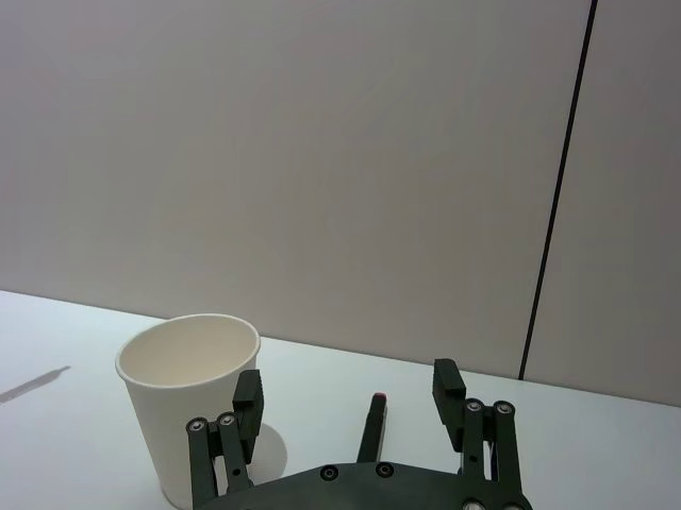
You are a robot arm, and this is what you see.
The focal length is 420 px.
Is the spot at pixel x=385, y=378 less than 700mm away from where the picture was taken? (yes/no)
Yes.

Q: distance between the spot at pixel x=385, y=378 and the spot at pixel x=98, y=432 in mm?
~266mm.

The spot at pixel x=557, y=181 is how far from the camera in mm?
~351mm.

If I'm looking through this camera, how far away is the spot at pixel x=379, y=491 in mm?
~103mm.

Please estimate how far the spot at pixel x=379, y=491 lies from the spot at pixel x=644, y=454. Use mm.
~356mm.

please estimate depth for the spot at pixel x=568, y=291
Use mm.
~381mm.

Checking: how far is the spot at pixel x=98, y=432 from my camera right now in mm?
~358mm.

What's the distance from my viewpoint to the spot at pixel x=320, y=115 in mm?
~388mm.

